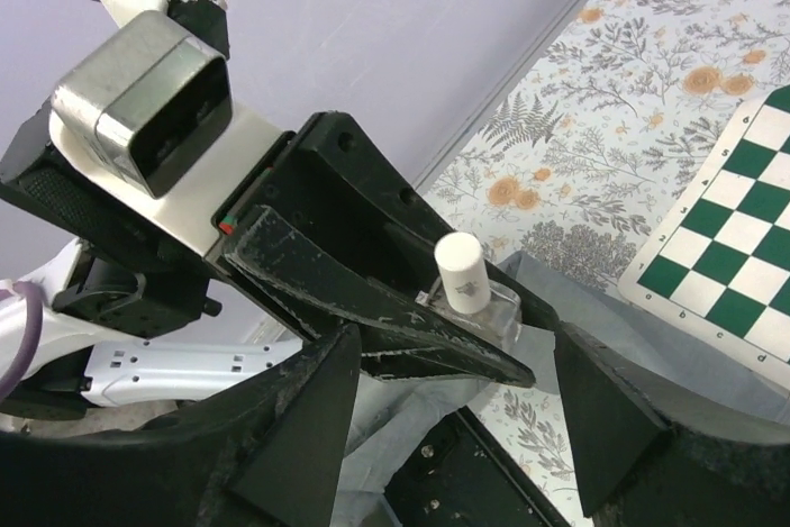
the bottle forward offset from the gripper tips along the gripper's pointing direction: 22 mm
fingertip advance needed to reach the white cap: 26 mm
